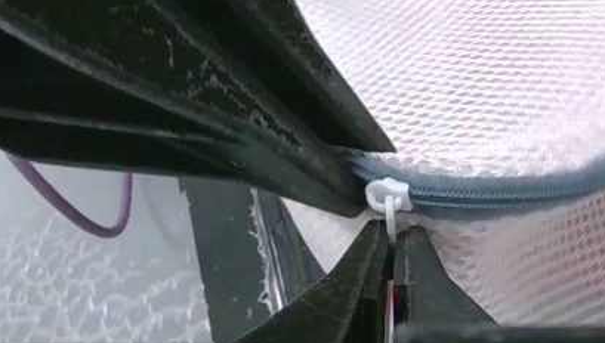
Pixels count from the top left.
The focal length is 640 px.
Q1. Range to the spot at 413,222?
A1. 139 mm

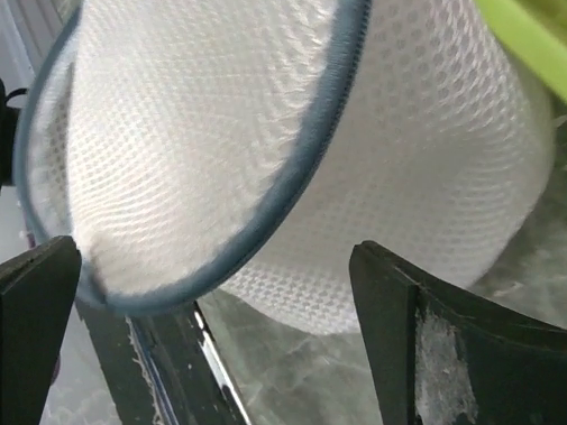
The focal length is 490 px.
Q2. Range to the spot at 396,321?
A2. 112 mm

